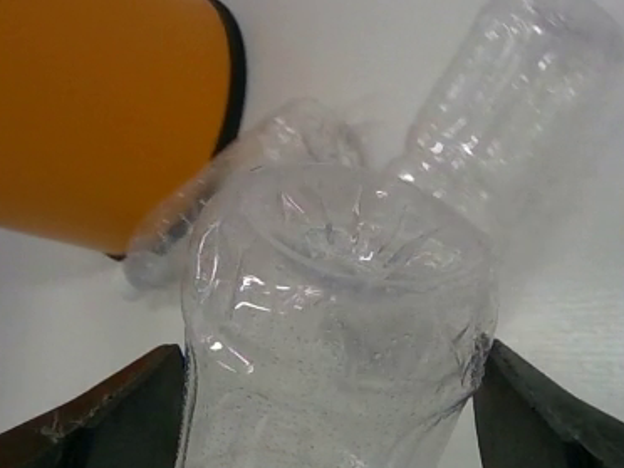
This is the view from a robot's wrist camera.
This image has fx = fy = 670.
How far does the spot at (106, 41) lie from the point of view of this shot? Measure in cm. I'd estimate 41.7 centimeters.
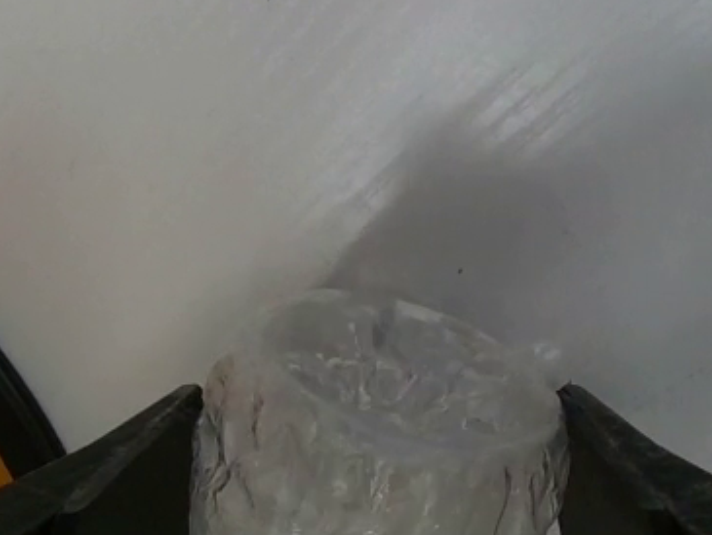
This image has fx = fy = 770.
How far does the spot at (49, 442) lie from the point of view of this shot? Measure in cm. I'd estimate 19.3 centimeters.
